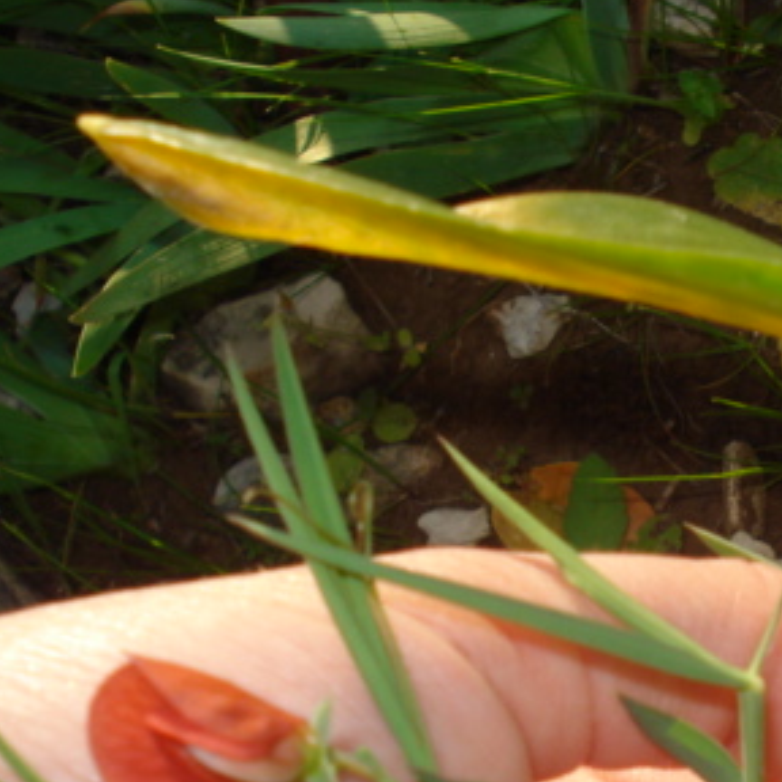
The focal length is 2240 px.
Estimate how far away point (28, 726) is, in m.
0.204
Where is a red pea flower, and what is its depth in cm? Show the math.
Position in the image: (185, 742)
Opposite edges: (88, 723), (300, 767)
Size in pixels = √((300 − 88)² + (767 − 723)²) = 217 px
Physical size ≈ 1.8 cm
Distance from the camera = focal length × physical size ÷ size in pixels = 2240 × 1.8 ÷ 217 = 18.6 cm
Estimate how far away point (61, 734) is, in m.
0.204
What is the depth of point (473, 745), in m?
0.217
